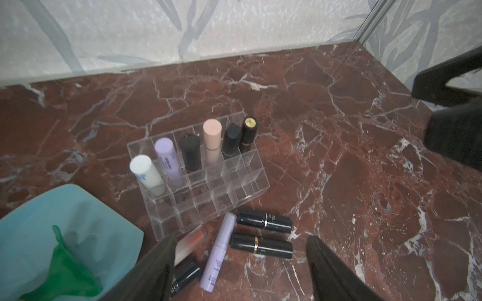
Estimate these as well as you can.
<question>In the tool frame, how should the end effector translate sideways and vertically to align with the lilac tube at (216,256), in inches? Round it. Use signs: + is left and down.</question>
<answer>1, 4</answer>
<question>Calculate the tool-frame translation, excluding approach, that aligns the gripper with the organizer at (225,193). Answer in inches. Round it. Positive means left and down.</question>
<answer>1, 3</answer>
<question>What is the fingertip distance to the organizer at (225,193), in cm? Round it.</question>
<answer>15</answer>
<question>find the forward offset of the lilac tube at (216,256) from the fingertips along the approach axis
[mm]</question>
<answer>62</answer>
